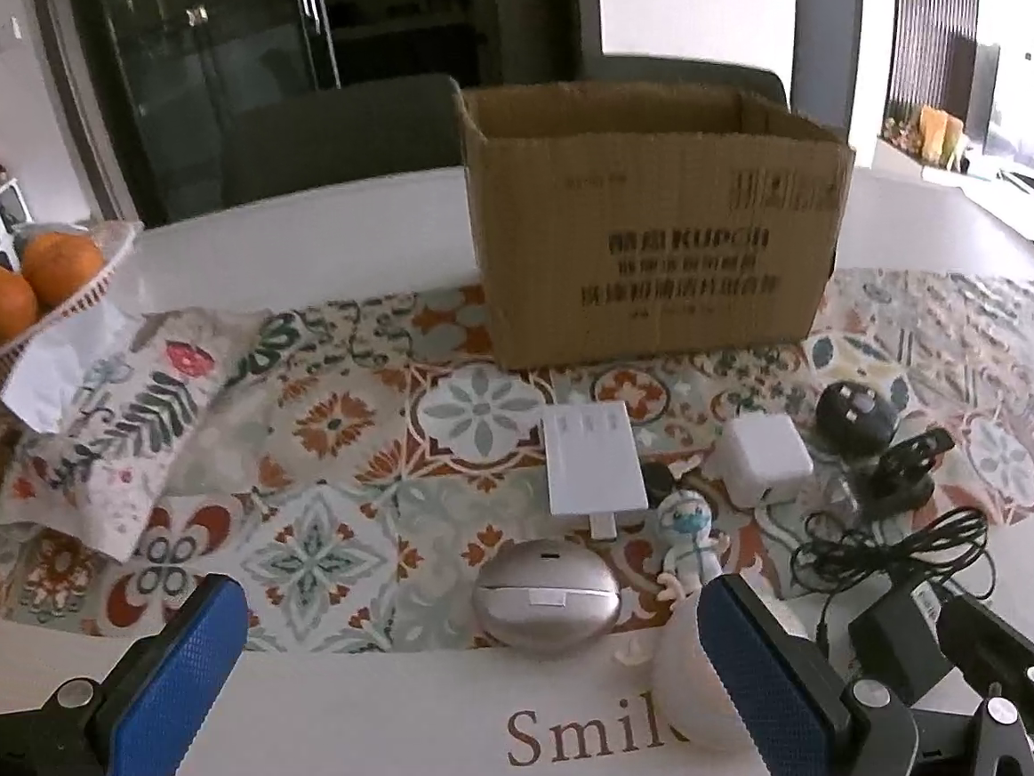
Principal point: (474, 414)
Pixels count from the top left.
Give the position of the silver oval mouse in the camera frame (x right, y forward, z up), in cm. 2.8, 21.5, -7.0
